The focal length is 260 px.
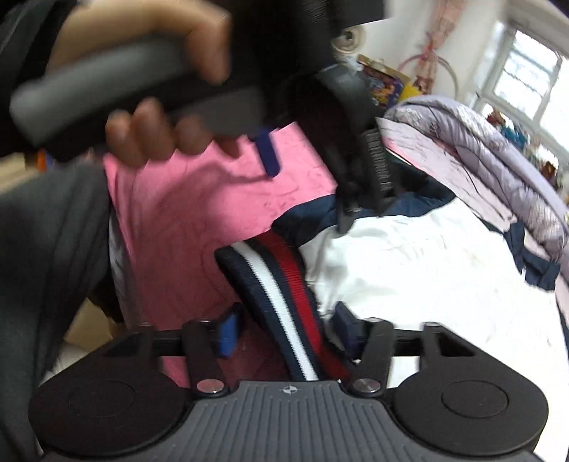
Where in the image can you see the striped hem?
(280,302)

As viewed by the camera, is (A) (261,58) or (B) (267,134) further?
(B) (267,134)

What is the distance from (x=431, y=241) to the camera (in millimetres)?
262

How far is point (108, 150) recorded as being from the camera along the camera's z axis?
0.288 feet

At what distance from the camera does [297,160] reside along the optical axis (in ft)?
1.092

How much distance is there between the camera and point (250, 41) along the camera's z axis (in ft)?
0.294

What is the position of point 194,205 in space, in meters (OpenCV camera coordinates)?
(-0.082, -0.034, 0.217)

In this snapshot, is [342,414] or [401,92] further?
[401,92]

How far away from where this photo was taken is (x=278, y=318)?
12.3 cm

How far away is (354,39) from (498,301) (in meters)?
1.561

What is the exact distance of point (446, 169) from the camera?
704 mm

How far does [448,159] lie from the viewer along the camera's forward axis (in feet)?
2.701

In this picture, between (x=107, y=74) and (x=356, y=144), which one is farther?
(x=356, y=144)

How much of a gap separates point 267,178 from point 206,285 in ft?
0.465

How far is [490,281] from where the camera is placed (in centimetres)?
27.4

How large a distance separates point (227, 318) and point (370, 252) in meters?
0.137

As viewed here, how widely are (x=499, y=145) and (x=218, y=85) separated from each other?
110.1cm

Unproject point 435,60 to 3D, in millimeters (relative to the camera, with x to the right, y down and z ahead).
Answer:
(1378, -1754, 1785)
